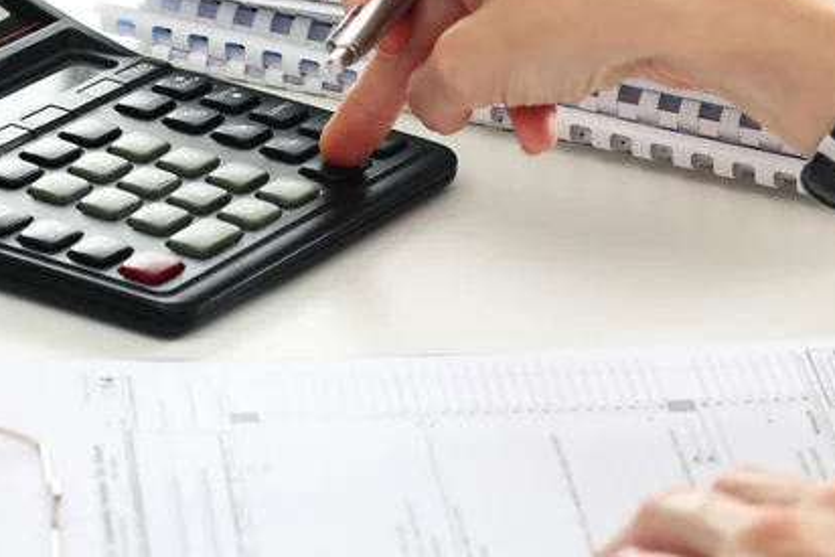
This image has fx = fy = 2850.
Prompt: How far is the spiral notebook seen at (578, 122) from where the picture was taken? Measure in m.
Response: 0.802 m

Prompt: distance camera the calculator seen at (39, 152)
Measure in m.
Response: 0.758 m

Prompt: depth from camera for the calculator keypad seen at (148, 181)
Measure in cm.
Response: 74.4 cm

